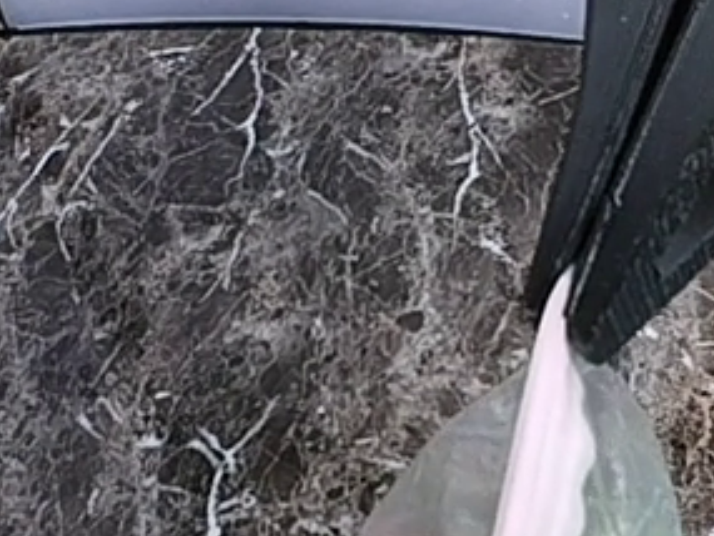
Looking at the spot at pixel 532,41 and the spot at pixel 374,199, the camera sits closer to the spot at pixel 374,199.
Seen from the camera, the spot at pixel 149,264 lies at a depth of 55.6 centimeters.
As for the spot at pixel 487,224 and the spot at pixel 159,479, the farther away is the spot at pixel 487,224.
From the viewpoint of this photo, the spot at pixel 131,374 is 50.3 centimeters away.
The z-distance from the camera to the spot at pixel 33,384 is 50.4 centimeters.
